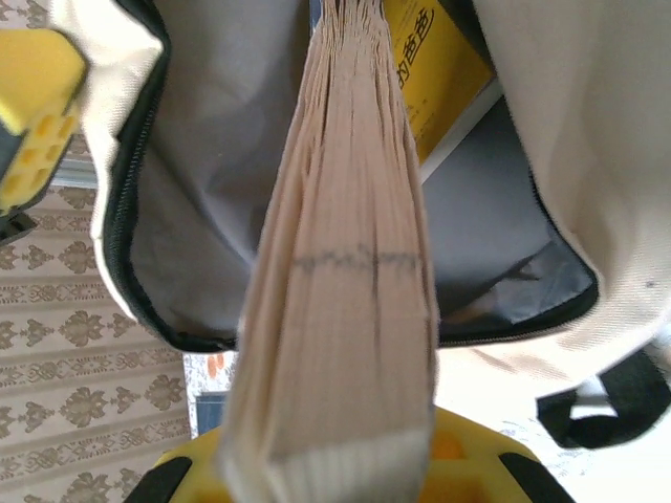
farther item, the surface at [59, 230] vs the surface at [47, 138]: the surface at [59, 230]
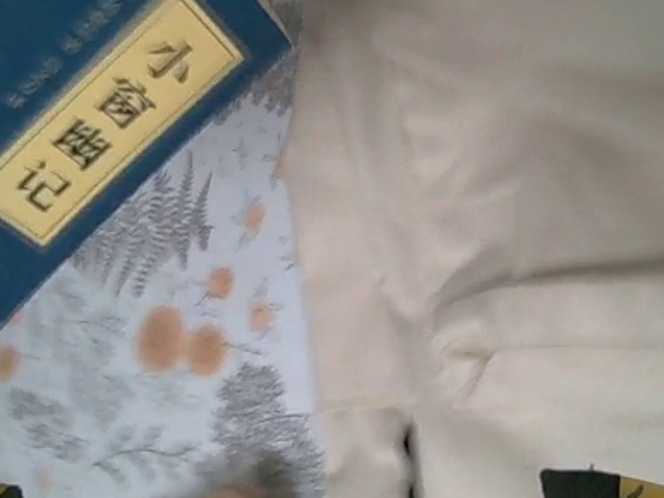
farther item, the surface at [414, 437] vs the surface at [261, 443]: the surface at [261, 443]
